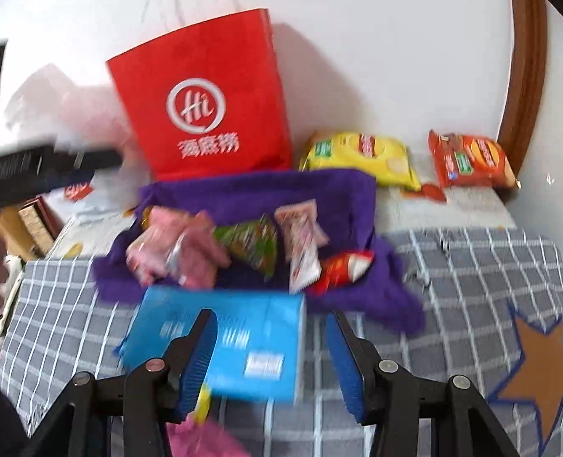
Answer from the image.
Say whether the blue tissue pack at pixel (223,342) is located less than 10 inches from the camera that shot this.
Yes.

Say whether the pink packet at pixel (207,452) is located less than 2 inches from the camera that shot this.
No.

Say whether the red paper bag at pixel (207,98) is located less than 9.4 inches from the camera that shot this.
No.

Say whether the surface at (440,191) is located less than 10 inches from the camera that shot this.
No.

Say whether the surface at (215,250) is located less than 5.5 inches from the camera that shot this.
No.

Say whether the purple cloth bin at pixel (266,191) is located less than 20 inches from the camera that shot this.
Yes.

